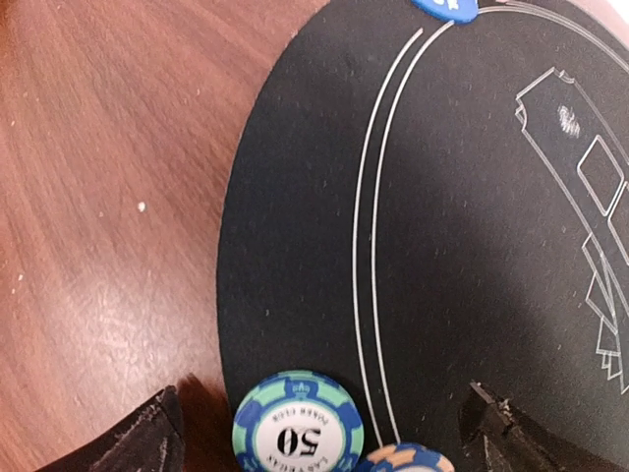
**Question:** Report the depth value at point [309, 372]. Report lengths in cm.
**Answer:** 10.0 centimetres

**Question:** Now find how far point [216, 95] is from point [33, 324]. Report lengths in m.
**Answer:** 0.115 metres

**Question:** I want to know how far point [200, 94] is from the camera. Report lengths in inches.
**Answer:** 4.7 inches

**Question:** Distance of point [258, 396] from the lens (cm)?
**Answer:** 8.9 centimetres

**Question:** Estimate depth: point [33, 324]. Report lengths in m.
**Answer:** 0.091 metres

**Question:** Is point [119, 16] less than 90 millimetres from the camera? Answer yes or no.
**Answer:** no

